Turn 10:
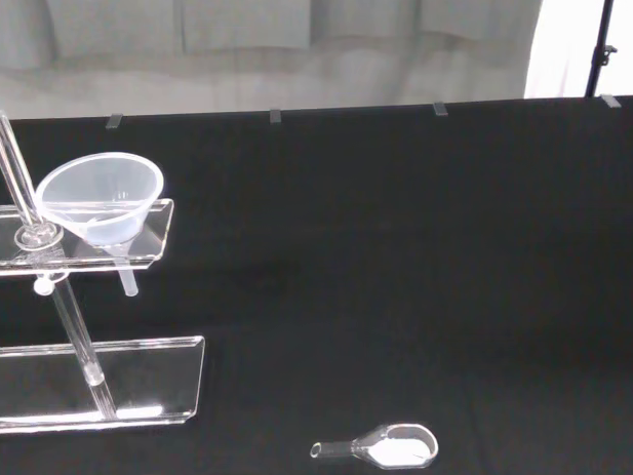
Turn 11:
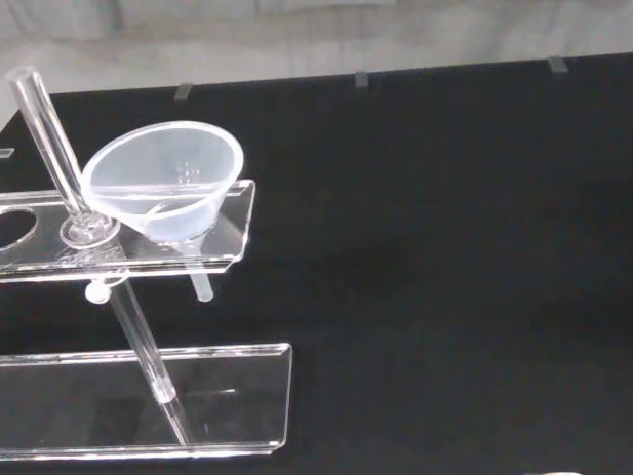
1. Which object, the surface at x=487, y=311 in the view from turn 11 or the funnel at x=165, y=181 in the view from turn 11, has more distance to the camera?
The surface at x=487, y=311 in the view from turn 11.
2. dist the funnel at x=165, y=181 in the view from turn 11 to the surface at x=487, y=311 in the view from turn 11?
~30.6 cm.
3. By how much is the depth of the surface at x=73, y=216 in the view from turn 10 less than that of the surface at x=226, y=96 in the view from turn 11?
40.9 cm.
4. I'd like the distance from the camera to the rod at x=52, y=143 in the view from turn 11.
~34.5 cm.
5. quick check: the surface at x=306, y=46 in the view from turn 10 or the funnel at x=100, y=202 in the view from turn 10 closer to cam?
The funnel at x=100, y=202 in the view from turn 10.
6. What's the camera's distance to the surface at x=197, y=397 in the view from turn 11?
~50.3 cm.
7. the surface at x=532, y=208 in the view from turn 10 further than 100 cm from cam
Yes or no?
No.
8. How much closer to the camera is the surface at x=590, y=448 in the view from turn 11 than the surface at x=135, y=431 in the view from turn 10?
12.0 cm.
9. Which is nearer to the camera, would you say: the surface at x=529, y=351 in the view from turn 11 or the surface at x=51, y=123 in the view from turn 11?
The surface at x=51, y=123 in the view from turn 11.
